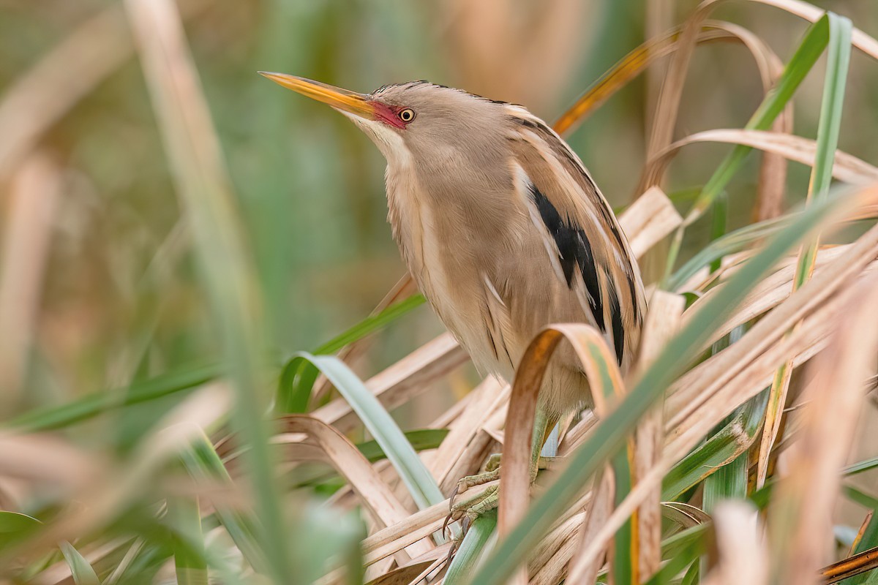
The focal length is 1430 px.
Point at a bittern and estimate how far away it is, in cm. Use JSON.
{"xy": [497, 231], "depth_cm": 59.0}
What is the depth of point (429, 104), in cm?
61.9
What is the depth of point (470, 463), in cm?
61.9
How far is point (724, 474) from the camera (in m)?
0.54
